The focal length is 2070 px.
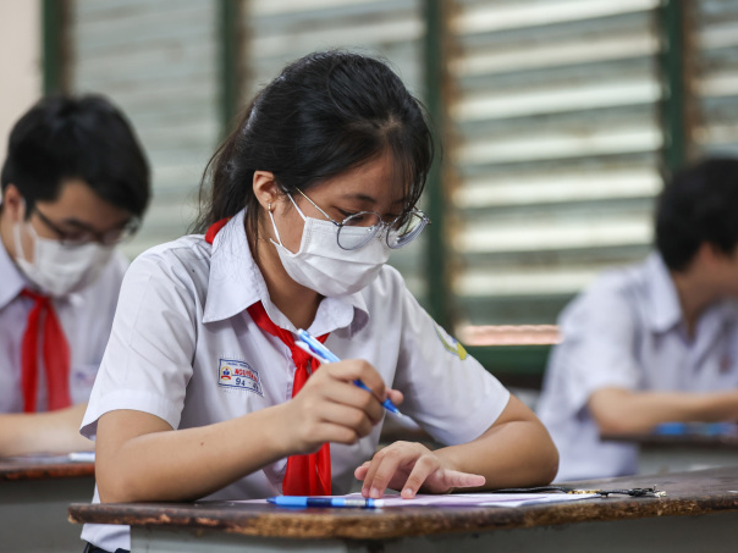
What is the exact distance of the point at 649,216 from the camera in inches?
295

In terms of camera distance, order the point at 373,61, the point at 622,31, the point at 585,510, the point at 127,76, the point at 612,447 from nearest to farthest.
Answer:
1. the point at 585,510
2. the point at 373,61
3. the point at 612,447
4. the point at 622,31
5. the point at 127,76

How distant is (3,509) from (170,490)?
1.11 m

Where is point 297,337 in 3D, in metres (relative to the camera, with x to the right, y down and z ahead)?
(-0.11, 0.09, 3.20)

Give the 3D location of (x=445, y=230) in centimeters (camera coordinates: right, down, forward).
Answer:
(30, -18, 812)

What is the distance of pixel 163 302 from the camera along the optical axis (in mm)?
2939

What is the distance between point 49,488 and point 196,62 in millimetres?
5754

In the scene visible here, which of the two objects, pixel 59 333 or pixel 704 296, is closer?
pixel 59 333

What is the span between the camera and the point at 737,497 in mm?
2787

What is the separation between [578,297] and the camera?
762cm

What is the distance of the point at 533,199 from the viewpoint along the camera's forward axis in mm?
7865

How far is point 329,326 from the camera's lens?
3.32 meters

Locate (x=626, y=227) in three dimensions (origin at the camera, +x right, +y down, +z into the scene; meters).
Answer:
(0.94, -0.18, 7.57)

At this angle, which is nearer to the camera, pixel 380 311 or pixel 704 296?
pixel 380 311

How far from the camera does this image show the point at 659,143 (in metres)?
7.47

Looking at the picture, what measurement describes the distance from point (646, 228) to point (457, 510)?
536 centimetres

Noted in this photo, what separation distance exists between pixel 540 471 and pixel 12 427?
134 cm

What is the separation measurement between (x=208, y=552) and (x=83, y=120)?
9.13 ft

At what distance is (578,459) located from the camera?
21.0 ft

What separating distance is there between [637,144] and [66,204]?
3218mm

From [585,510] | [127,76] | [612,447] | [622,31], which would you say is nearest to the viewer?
[585,510]

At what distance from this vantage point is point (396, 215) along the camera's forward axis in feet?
10.2
